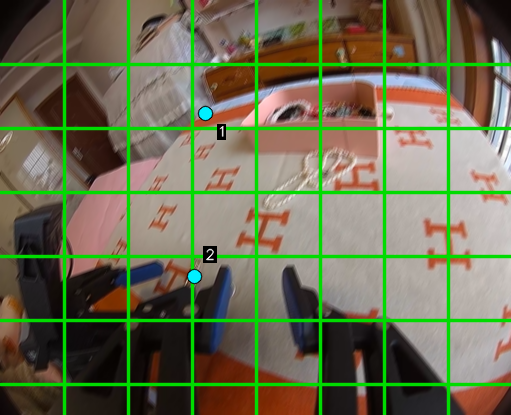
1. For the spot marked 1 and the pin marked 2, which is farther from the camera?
The spot marked 1.
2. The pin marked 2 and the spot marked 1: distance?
~512 millimetres.
